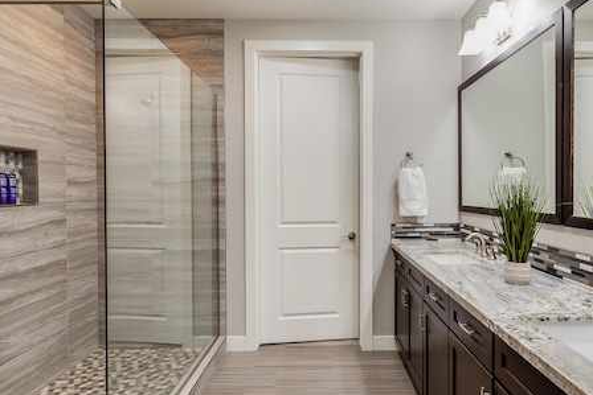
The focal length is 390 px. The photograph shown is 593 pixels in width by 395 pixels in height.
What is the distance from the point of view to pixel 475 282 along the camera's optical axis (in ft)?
5.69

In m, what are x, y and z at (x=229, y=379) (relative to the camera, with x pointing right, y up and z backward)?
(-0.44, -1.23, -2.73)

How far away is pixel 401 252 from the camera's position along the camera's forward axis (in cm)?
264

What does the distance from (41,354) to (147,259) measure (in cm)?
129

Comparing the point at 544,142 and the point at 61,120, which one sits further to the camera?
the point at 61,120

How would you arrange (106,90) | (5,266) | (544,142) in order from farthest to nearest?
(5,266) → (544,142) → (106,90)

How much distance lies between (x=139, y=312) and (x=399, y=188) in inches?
76.1

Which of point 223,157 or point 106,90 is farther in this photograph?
point 223,157

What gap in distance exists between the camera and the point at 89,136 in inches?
119

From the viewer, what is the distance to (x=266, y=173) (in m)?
3.16

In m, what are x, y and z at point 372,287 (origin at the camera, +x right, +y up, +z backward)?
(0.61, -0.70, -3.06)

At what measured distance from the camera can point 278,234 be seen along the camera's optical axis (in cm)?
320

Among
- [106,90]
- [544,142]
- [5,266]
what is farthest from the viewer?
[5,266]

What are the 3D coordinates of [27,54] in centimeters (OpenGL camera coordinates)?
(-161, 86, -246)

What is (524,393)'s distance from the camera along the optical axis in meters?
1.07

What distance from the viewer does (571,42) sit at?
1.56 metres

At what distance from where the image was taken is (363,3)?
2682mm

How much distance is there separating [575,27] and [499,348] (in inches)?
53.6

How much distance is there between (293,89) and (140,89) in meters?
1.54

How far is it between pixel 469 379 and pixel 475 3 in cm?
244

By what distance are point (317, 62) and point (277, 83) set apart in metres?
0.37

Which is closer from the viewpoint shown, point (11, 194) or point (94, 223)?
point (11, 194)

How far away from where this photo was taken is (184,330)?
8.09 feet
